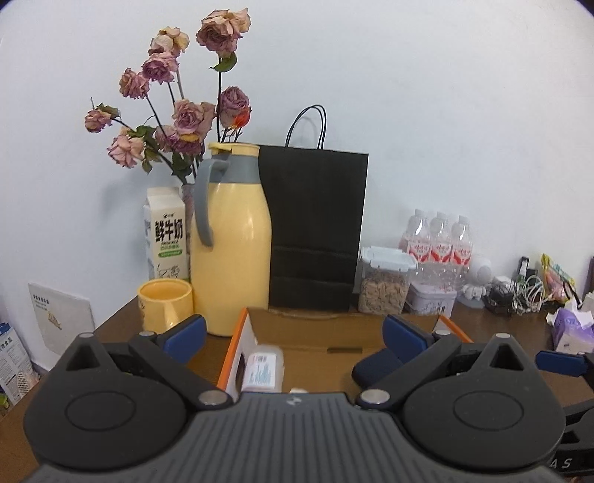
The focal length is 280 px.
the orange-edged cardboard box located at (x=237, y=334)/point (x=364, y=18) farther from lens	point (x=364, y=18)
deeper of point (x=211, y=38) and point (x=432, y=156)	point (x=432, y=156)
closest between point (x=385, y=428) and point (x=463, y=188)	point (x=385, y=428)
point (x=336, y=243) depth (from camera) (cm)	55.0
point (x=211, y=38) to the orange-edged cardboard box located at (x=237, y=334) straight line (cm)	41.2
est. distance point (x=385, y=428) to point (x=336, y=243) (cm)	50.9
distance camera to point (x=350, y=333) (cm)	42.2
